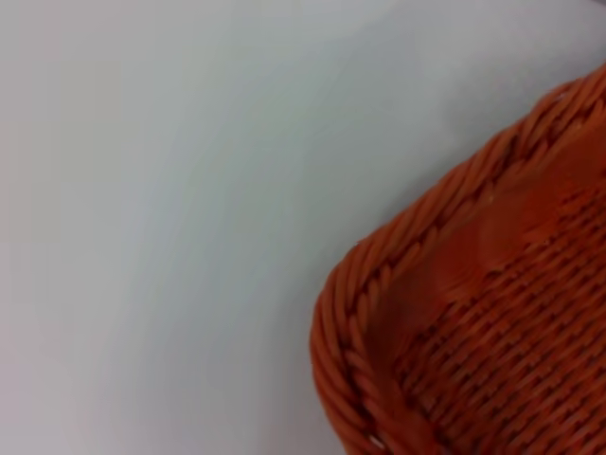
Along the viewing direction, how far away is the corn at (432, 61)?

no corn in view

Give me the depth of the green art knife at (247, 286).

not in this picture

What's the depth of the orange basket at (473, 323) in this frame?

252 mm

